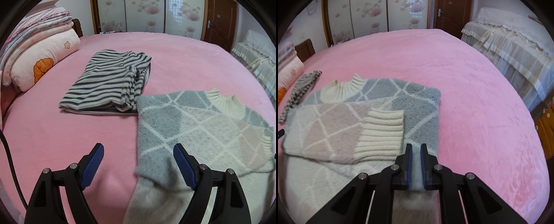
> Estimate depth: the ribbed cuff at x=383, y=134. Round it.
around 5 in
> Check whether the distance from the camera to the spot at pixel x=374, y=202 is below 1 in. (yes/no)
no
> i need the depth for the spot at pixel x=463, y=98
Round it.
around 8 in
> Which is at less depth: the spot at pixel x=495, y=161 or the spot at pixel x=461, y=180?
the spot at pixel x=461, y=180
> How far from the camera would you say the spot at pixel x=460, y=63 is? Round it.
around 12 in
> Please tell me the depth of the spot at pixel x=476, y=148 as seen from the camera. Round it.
around 6 in
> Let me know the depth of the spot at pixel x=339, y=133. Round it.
around 5 in
